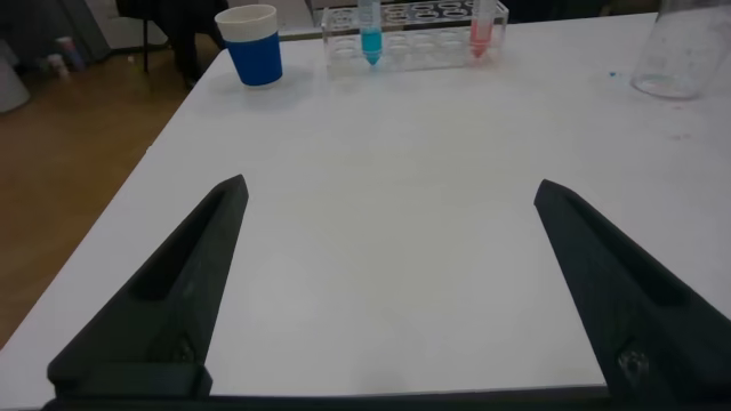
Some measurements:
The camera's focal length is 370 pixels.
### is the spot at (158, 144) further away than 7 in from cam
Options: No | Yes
Yes

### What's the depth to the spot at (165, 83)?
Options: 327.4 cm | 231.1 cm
231.1 cm

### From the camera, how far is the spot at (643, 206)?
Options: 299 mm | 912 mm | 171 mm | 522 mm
299 mm

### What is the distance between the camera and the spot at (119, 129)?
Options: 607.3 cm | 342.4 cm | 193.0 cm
193.0 cm

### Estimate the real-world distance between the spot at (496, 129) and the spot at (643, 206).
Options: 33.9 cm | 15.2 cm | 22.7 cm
15.2 cm

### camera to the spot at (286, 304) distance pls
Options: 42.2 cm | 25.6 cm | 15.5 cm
25.6 cm

